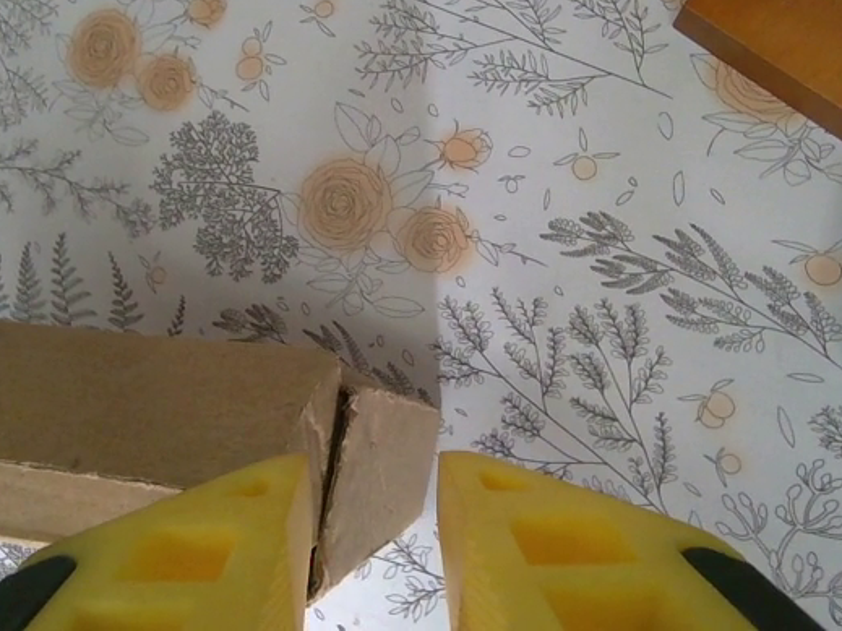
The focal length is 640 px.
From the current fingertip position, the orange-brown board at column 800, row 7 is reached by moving 6.0 inches to the right, 2.1 inches up and 6.4 inches forward.
